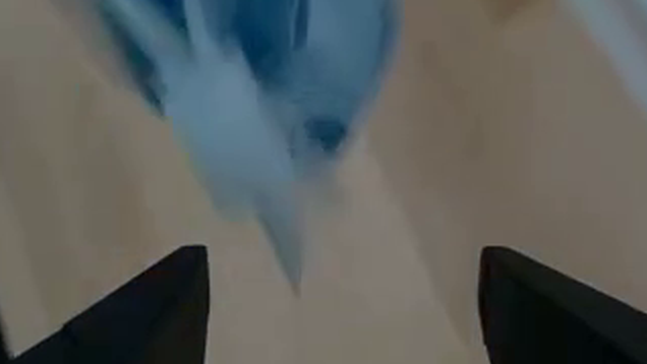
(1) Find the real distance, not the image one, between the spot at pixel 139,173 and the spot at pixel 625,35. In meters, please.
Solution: 0.258
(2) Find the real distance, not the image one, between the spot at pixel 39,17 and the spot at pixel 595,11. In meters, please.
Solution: 0.322
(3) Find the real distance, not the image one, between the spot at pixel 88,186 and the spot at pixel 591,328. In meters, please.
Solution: 0.349
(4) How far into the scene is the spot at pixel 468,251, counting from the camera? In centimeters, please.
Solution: 31.6
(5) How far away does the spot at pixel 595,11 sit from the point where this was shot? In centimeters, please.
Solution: 30.9
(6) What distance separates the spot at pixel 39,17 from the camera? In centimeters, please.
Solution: 40.6
